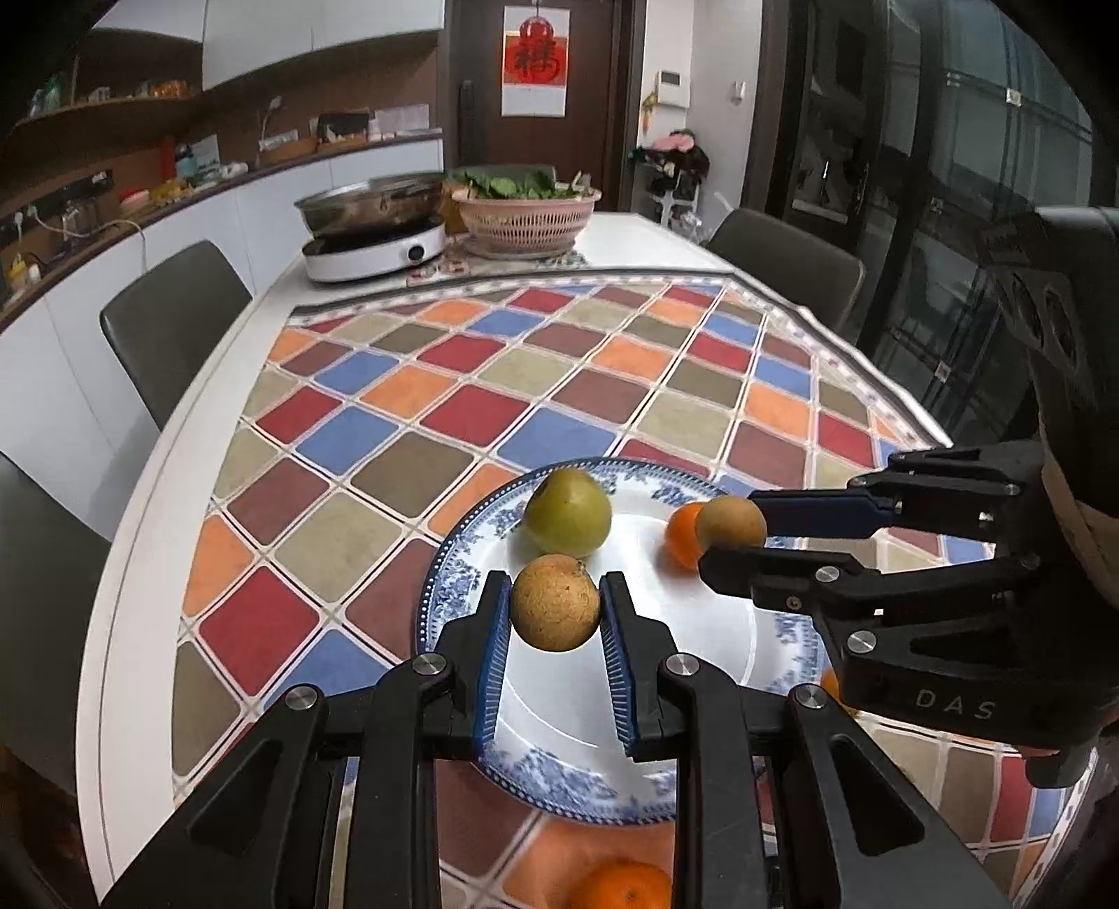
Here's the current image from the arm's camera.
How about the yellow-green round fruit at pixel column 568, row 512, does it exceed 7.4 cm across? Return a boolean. false
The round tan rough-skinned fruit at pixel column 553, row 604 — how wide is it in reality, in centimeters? 2.3 cm
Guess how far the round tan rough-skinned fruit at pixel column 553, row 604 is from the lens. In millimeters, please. 101 mm
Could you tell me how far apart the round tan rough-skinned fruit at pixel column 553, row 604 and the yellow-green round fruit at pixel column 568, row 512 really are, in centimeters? 11.8 cm
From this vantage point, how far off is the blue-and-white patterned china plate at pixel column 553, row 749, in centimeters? 16.5 cm
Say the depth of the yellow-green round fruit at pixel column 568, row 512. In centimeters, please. 21.9 cm
